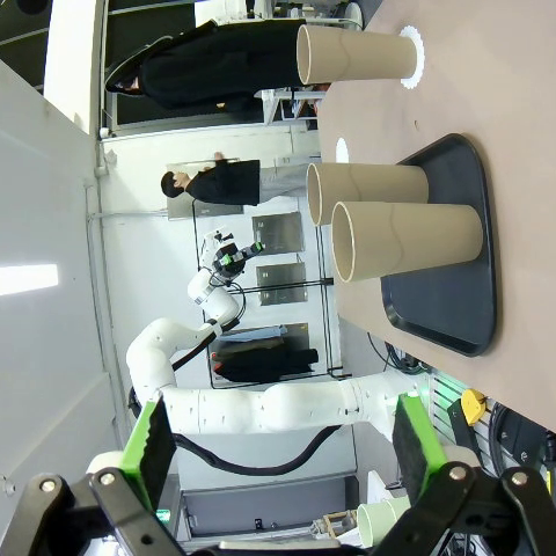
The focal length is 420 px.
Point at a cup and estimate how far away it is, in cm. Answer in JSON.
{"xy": [331, 182], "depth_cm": 52.3}
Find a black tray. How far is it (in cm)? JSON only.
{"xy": [445, 306], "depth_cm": 53.5}
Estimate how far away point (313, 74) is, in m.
0.500
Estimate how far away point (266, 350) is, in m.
4.006
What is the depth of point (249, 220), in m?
4.508
